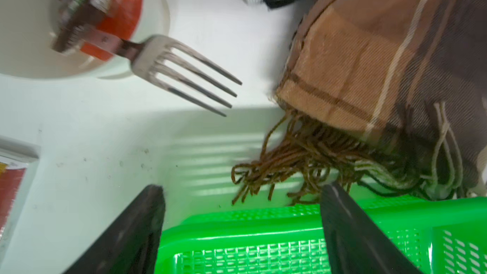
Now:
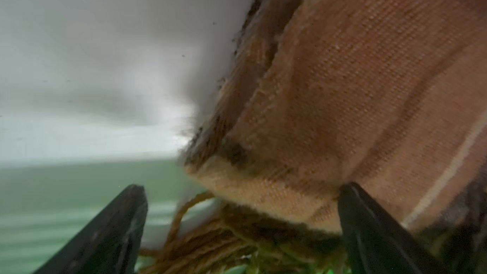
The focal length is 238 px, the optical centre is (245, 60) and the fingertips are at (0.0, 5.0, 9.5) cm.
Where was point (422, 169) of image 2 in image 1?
[369, 93]
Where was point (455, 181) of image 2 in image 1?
[387, 101]
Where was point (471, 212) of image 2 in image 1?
[403, 120]
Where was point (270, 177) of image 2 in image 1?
[308, 91]
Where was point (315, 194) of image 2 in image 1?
[326, 99]
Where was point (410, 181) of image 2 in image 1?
[366, 98]
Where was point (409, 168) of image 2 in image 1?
[363, 91]
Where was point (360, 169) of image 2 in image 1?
[342, 90]
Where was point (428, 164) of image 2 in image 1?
[371, 90]
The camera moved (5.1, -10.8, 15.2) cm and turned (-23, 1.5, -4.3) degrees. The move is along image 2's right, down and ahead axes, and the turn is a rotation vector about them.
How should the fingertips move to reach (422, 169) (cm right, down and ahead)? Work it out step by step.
In image 1: (369, 93)
Lens distortion: small
Corrected for the turn = (369, 93) rotated by (23, -1.5, 4.3) degrees = (364, 5)
Shift in y = 5 − 169 = -164 px
Pixels from centre = 5 − 60 = -55 px
Depth = (focal length × move down − pixels from centre × move ahead) / shift = (238 × (-10.8) − (-55) × 15.2) / (-164) = (-2570.4 − (-836)) / (-164) = -1734.4 / (-164) = 10.6 cm
Right of the camera ≈ 7.9 cm
Down from the camera ≈ 4.5 cm
Offset = (right, down, depth) − fingertips = (7.9, 4.5, 10.6) − (0.0, 5.0, 9.5) = (7.9, -0.5, 1.1) cm
Is that point where the fingertips would close? no
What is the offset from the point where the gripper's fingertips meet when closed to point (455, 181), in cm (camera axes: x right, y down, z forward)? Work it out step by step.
In image 1: (387, 101)
Lens distortion: small
Corrected for the turn = (387, 101) rotated by (23, -1.5, 4.3) degrees = (379, 15)
Shift in y = 15 − 181 = -166 px
Pixels from centre = 15 − 60 = -45 px
Depth = (focal length × move down − pixels from centre × move ahead) / shift = (238 × (-10.8) − (-45) × 15.2) / (-166) = (-2570.4 − (-684)) / (-166) = -1886.4 / (-166) = 11.4 cm
Right of the camera ≈ 10.1 cm
Down from the camera ≈ 5.5 cm
Offset = (right, down, depth) − fingertips = (10.1, 5.5, 11.4) − (0.0, 5.0, 9.5) = (10.1, 0.5, 1.9) cm
Is that point where the fingertips would close? no
